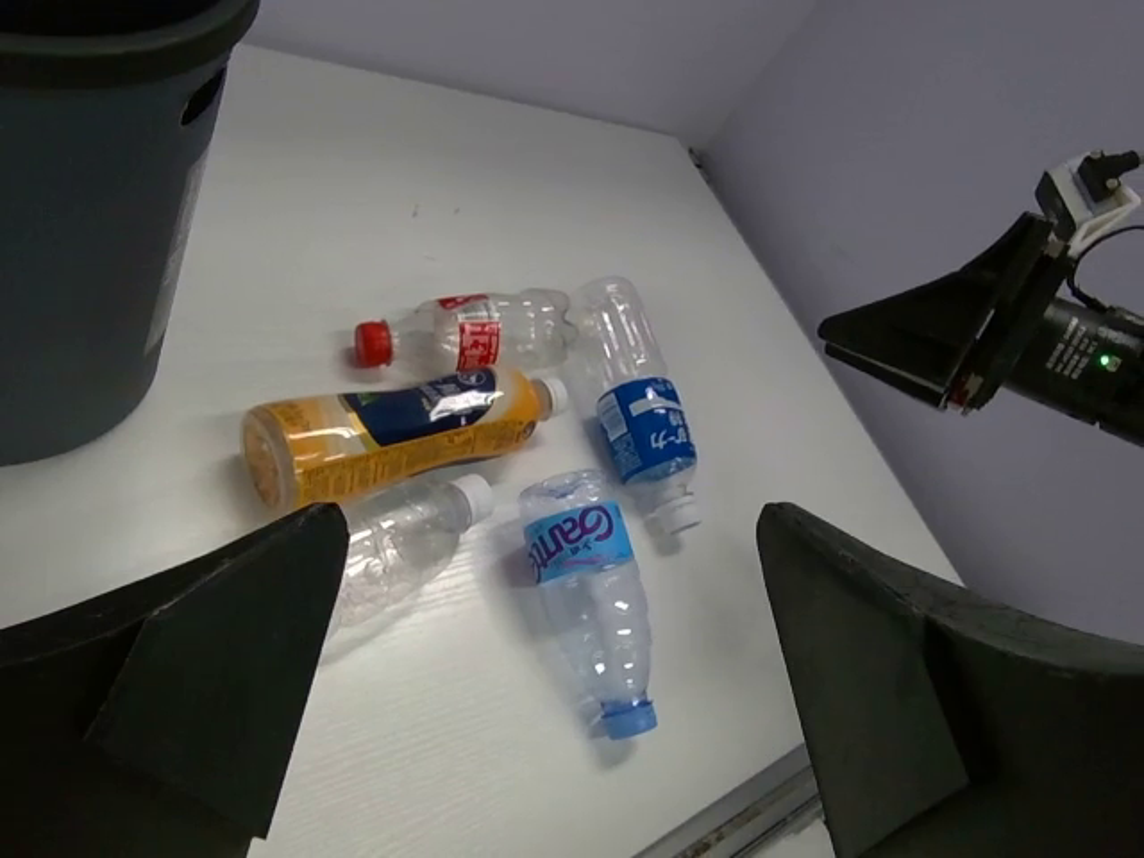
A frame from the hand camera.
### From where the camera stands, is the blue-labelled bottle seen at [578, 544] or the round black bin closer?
round black bin

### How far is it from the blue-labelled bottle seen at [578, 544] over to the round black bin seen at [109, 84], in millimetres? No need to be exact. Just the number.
306

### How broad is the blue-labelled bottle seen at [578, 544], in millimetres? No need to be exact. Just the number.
60

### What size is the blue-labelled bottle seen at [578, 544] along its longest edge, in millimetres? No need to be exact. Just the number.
165

